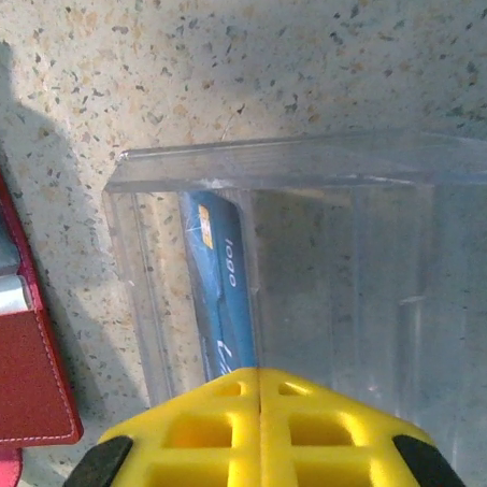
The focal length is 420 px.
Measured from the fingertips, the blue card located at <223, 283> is 3.4 cm away.
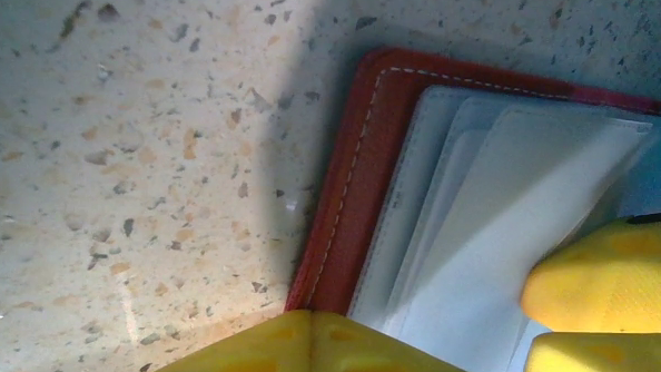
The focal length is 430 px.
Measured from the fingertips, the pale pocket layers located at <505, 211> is 5.4 cm away.
